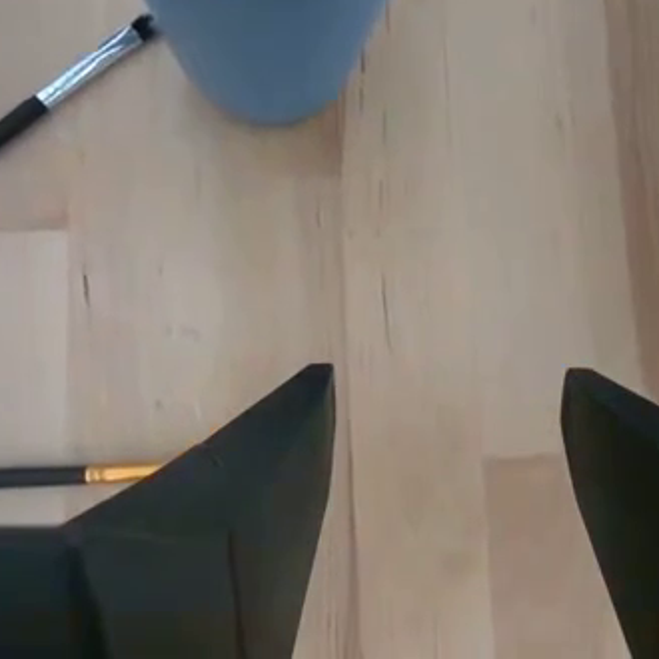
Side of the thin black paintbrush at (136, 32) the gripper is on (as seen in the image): right
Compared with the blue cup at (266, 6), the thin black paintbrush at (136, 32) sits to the left in the photo.
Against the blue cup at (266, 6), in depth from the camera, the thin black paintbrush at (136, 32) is farther.
